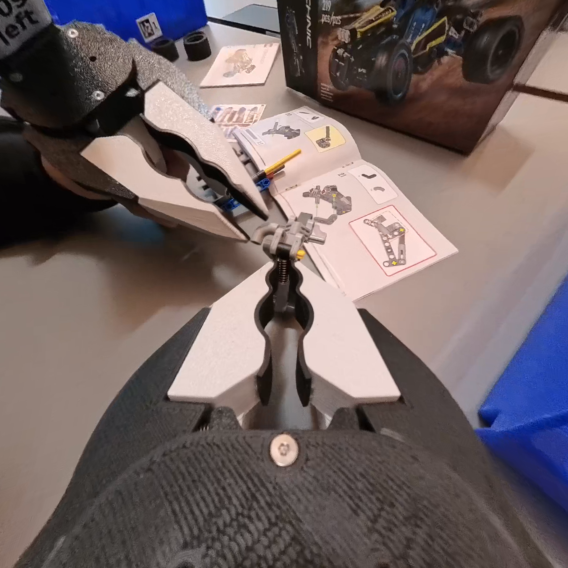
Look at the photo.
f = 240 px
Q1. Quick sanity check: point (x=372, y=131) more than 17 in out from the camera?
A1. No

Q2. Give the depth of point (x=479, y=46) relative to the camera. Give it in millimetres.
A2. 178 mm or so.

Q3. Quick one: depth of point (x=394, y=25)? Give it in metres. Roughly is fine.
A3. Looks like 0.20 m.

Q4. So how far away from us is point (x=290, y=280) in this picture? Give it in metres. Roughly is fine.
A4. About 0.14 m.

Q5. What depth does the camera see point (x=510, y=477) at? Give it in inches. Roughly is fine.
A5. 5 in, roughly.

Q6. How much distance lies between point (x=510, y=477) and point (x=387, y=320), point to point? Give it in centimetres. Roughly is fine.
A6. Somewhere around 10 cm.

